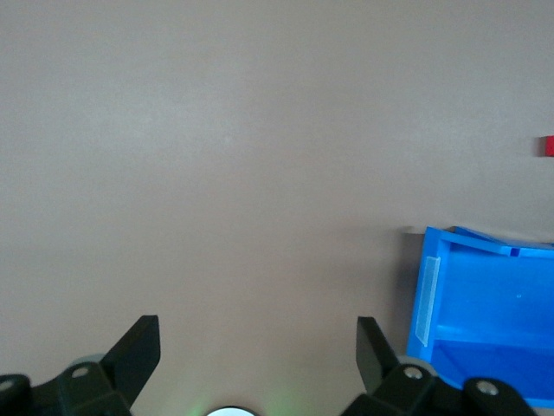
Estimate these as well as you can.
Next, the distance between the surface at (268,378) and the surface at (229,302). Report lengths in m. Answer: ~0.17 m
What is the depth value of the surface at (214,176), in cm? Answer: Its depth is about 60 cm.
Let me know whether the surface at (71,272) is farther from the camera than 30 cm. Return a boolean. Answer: true
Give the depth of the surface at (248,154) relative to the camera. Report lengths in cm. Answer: Roughly 60 cm.
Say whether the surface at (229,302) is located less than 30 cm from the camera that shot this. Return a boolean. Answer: false
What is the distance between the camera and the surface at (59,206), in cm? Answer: 61 cm, roughly.
